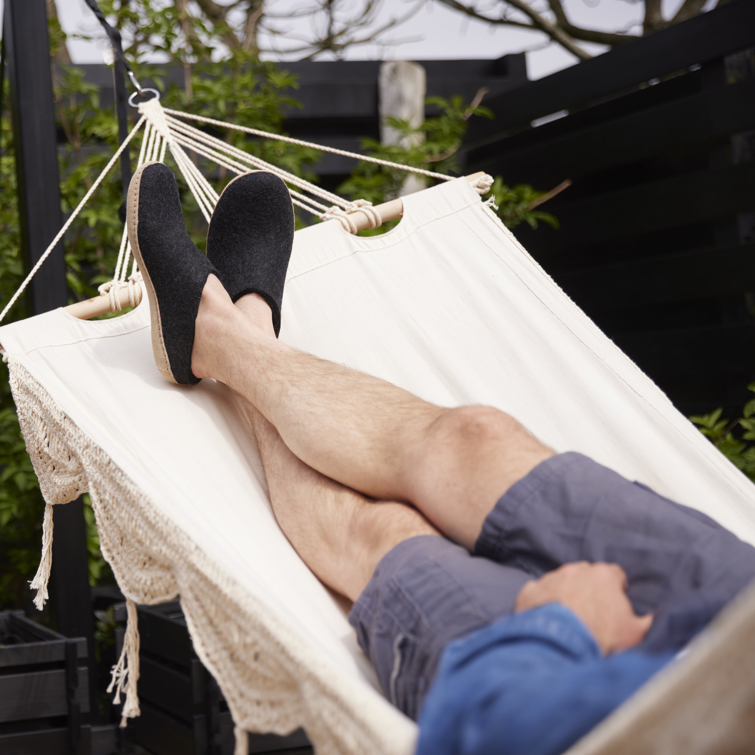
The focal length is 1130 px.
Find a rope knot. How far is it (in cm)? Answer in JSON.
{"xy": [350, 211], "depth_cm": 167.1}
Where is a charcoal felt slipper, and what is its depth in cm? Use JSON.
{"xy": [167, 268], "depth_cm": 138.5}
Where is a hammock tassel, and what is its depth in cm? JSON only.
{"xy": [128, 668], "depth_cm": 124.2}
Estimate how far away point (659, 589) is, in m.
0.994
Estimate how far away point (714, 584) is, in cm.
97.6
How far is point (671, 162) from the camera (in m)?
2.282
